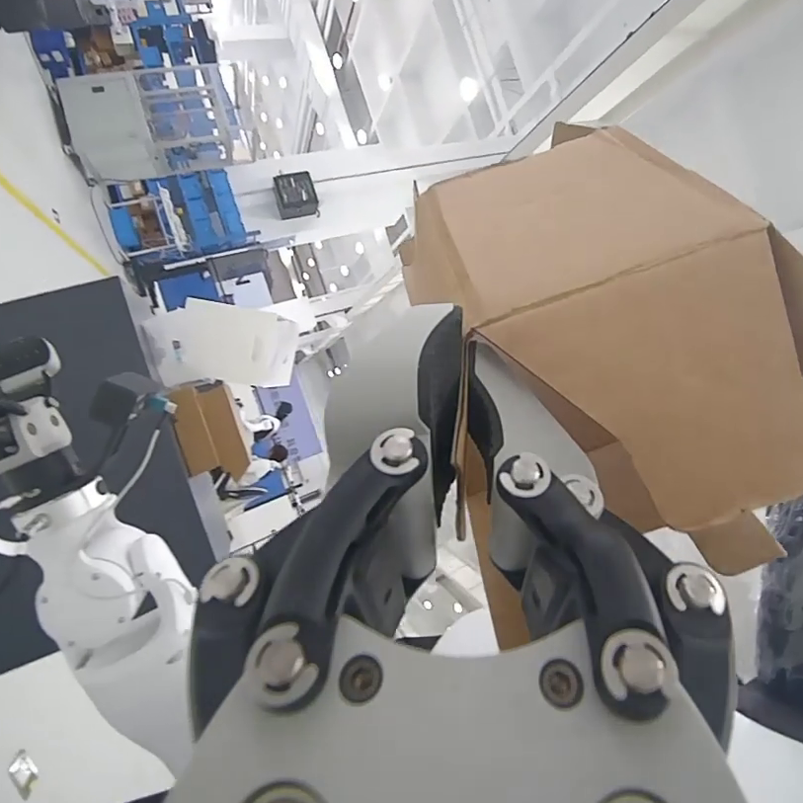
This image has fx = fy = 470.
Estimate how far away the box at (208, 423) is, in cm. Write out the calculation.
True size ≈ 22.3 cm
Opposite edges: (196, 385), (225, 471)
Apparent size = √((225 − 196)² + (471 − 385)²) = 91 px
Depth = focal length × true size ÷ apparent size = 470 × 22.3 ÷ 91 = 115.2 cm
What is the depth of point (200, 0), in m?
6.570
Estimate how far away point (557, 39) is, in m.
5.712
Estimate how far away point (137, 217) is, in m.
6.264
